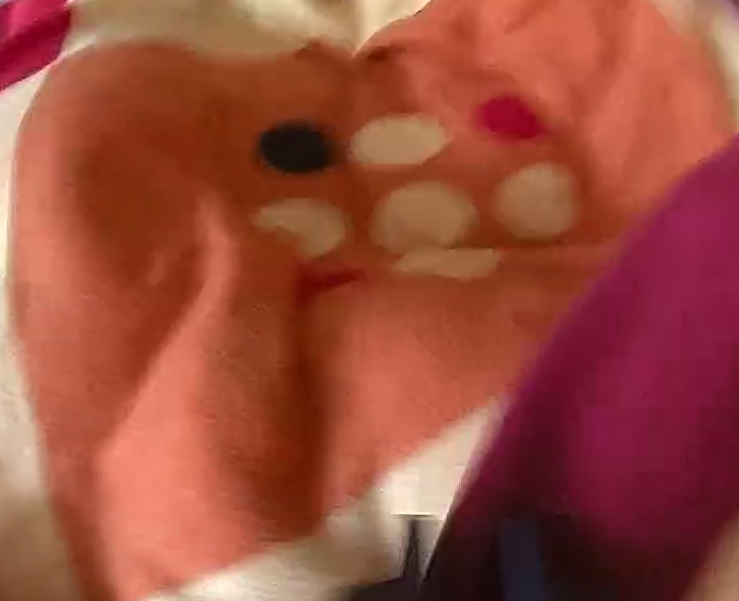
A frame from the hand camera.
The distance between the camera and the spot at pixel [561, 83] comes out to 26.1 centimeters.
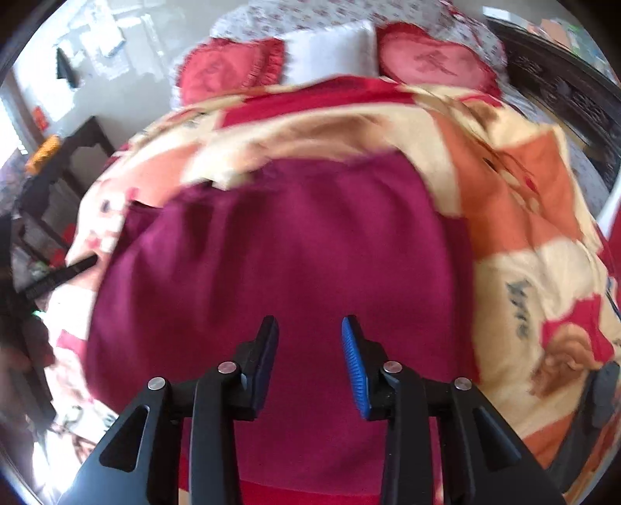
The distance between the camera and the spot at pixel [418, 220] comes out to 16.4 centimeters.
